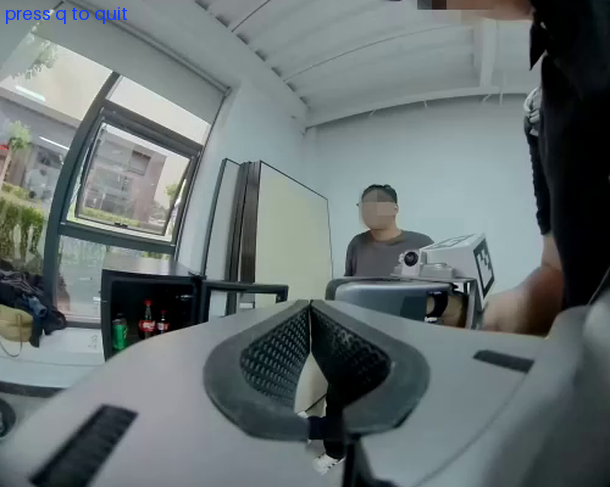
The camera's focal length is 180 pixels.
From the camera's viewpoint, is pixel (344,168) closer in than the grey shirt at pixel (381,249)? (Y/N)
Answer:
N
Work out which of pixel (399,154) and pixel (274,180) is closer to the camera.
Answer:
Pixel (274,180)
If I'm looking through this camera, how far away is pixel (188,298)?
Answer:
~0.71 meters
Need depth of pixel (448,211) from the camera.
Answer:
~1.27 meters
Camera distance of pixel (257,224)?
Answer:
~1.11 meters
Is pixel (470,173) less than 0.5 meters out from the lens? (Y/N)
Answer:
N
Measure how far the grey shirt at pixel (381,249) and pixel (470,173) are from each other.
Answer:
~1.20 meters
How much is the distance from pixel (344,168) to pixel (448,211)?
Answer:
~1.08 meters
